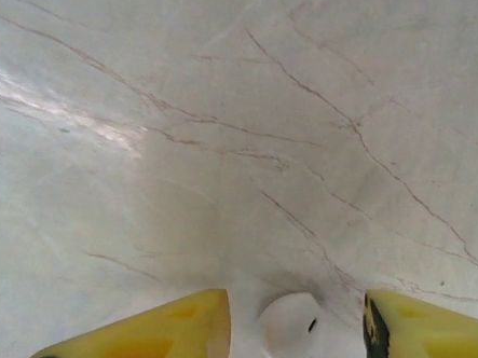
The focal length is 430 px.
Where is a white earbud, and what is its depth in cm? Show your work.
Location: (288, 320)
Edges: (262, 340), (313, 345)
Size in pixels = sqrt((313 - 262)^2 + (345 - 340)^2) = 51 px
True size ≈ 1.2 cm
Depth = focal length * true size / size in pixels = 430 * 1.2 / 51 = 10.1 cm
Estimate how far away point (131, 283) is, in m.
0.100
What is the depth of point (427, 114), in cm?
8.8
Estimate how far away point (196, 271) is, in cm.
10.0
